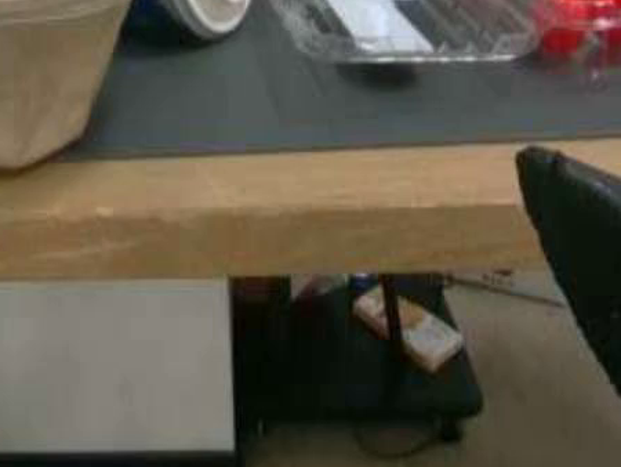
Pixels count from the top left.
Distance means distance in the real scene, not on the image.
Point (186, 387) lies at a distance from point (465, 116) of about 83.7cm.
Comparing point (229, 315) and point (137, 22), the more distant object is point (229, 315).
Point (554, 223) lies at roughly 11.7cm from the camera.
